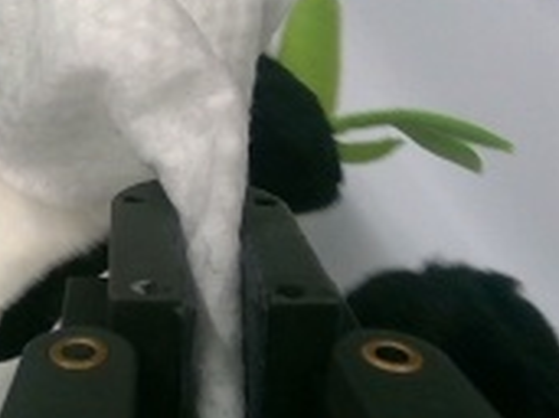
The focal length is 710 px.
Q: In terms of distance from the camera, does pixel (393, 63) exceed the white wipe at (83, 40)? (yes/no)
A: Yes
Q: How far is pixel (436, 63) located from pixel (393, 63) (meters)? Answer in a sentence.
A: The segment joining pixel (436, 63) and pixel (393, 63) has a length of 0.017 meters.
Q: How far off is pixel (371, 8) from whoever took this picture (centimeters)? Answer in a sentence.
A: Measured from the camera, pixel (371, 8) is 34.6 centimeters away.
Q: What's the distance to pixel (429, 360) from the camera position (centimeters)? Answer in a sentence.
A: From the lens, pixel (429, 360) is about 7.3 centimeters away.
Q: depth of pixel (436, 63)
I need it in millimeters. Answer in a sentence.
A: From the viewpoint of this photo, pixel (436, 63) is 326 millimeters away.
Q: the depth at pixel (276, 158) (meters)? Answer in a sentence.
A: In this image, the depth of pixel (276, 158) is roughly 0.147 meters.
